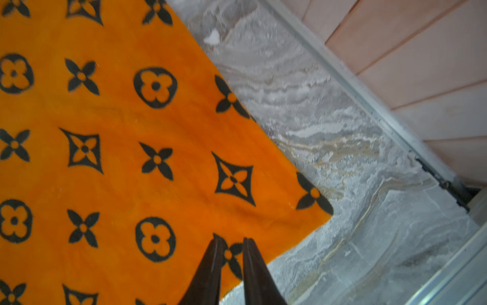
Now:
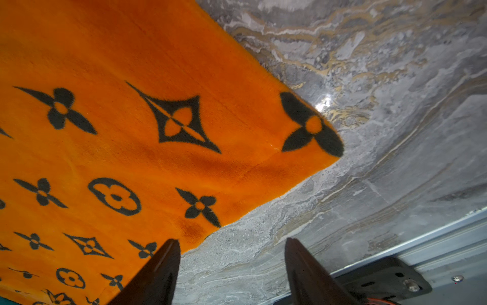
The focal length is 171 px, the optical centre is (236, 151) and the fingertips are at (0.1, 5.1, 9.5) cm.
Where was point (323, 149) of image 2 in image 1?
[321, 208]
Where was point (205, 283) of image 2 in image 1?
out of view
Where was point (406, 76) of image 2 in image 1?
[356, 175]
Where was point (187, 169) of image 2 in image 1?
[231, 214]
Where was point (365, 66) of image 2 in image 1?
[336, 167]
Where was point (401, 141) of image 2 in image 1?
[365, 213]
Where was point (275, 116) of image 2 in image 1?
[293, 184]
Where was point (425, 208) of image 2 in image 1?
[396, 274]
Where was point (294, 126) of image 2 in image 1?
[304, 192]
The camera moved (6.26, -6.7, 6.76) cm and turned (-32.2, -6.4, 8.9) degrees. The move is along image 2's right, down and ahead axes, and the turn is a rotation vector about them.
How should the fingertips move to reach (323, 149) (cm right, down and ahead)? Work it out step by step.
Match in image 1: (321, 208)
Lens distortion: small, but non-square pixels can throw off triangulation
Depth ≈ 13.5 cm
Right of the camera = (x − centre x) × depth / focal length = (323 − 236) × 13.5 / 171 = 6.9 cm
Down from the camera = (y − centre y) × depth / focal length = (149 − 151) × 13.5 / 171 = -0.2 cm
Offset = (right, down, depth) − fingertips = (6.9, -0.2, 13.5) − (0.1, 5.1, 9.5) = (6.8, -5.3, 4.0) cm
Would the fingertips close on that exact spot? no
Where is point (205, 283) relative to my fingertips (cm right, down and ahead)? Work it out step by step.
Match in image 1: out of view, so can't triangulate
Depth ≈ 27.3 cm
Right of the camera ≈ -4.9 cm
Down from the camera ≈ 19.7 cm
Offset = (right, down, depth) − fingertips = (-4.9, 19.7, 27.3) − (0.1, 5.1, 9.5) = (-5.0, 14.6, 17.8) cm
Would the fingertips close on that exact spot? no
